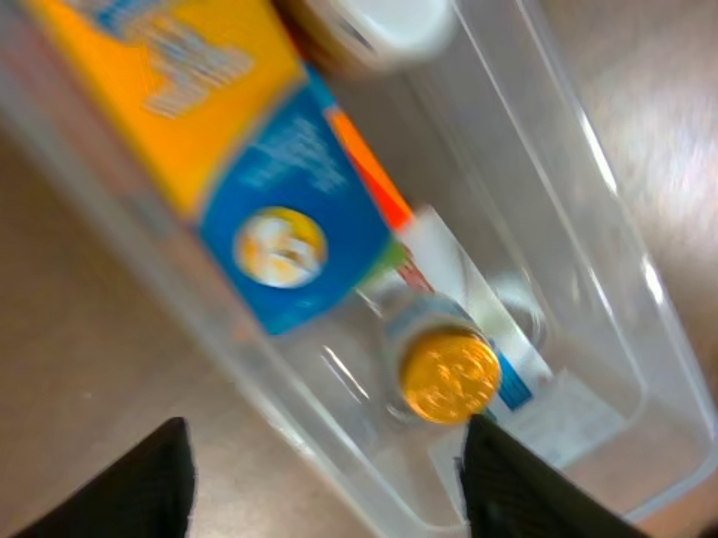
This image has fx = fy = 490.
> Measure the sideways offset of the box at (211, 103) from the jaws. Report lengths in cm. Digits only. Count right as positive.
-3.5
> Is the gold cap at (446, 372) left or right of the gripper, and by how much? Report lengths in cm. Digits only. Positive means right.
4.6
> Advance the TCP 5cm along its approach direction: would it remain short of the gold cap at (446, 372)? True or false?
True.
> Does the TCP fall short of the box at (211, 103) after 14cm along its heading? True or false?
False.
